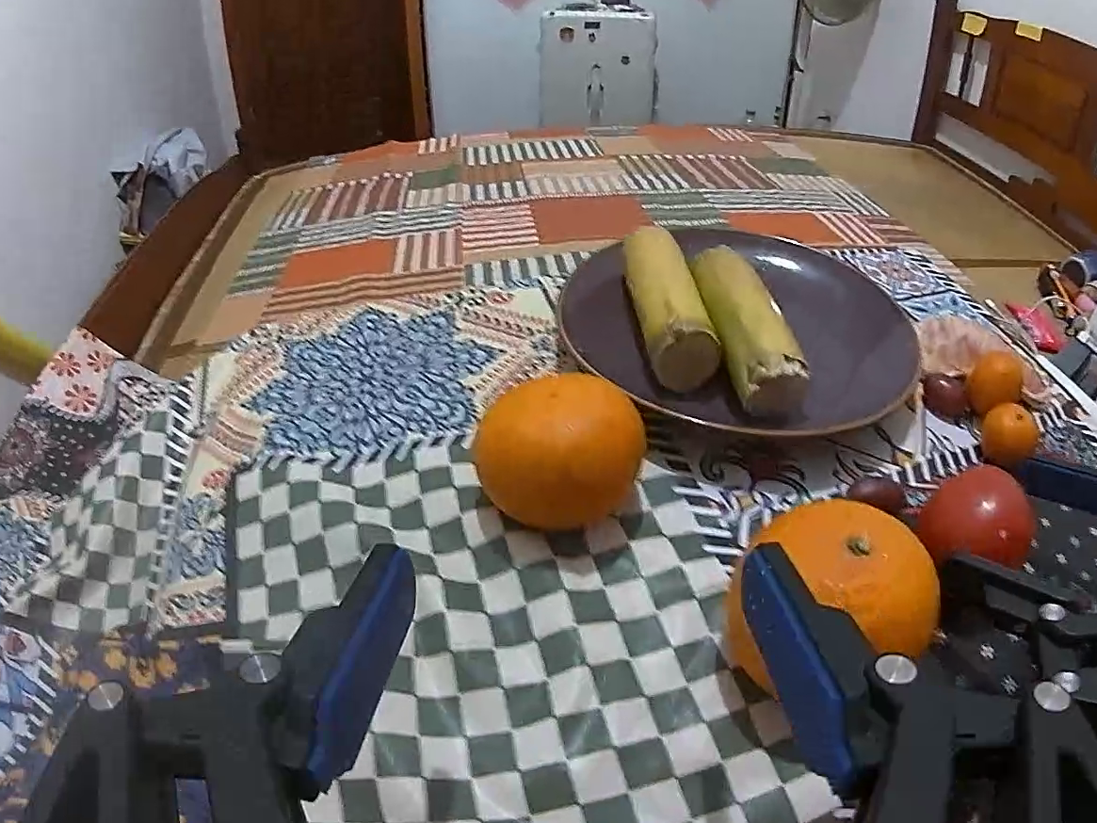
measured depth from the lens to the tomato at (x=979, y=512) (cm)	17
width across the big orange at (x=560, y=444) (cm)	6
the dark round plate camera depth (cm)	29
